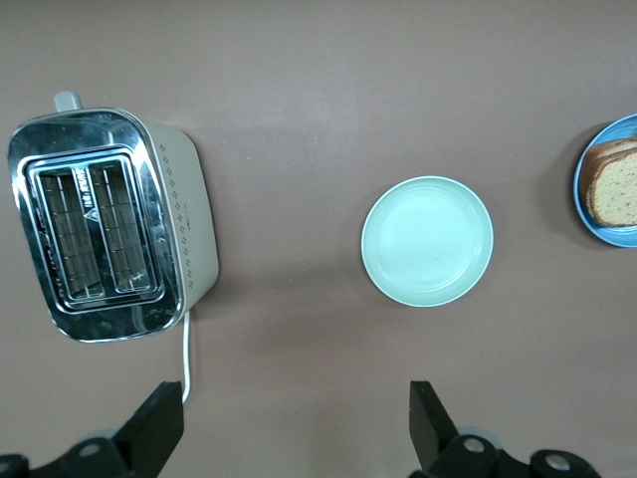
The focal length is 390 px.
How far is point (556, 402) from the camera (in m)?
0.649
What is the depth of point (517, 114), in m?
0.573
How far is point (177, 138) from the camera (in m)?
0.492
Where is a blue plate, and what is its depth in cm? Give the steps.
Location: (428, 231)
Edges: (361, 241), (493, 241)
Size in the image = 493 - 361 = 132 px
True size ≈ 20.0 cm
Distance from the camera = focal length × true size / size in the image = 390 × 20.0 / 132 = 59.1 cm
